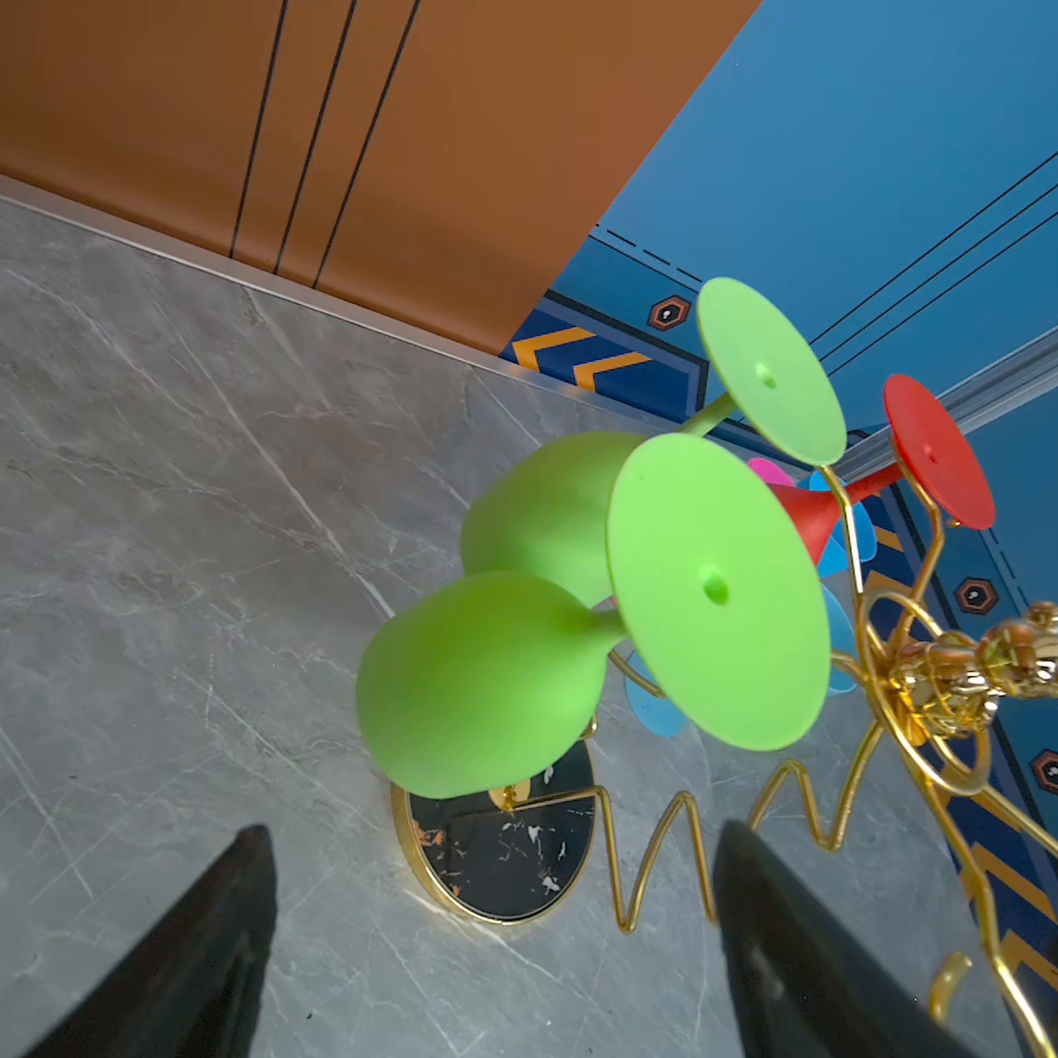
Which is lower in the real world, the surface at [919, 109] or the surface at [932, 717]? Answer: The surface at [932, 717]
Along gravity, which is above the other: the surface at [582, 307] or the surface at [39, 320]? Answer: The surface at [582, 307]
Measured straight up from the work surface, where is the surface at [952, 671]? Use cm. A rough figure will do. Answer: 31 cm
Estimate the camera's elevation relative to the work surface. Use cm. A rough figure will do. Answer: 40 cm
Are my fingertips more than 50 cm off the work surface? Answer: No
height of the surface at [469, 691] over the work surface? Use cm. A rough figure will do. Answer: 22 cm
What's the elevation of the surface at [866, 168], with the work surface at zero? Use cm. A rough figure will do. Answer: 30 cm
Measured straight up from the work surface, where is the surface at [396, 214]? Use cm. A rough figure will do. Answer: 8 cm
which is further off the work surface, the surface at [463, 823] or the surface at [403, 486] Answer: The surface at [463, 823]
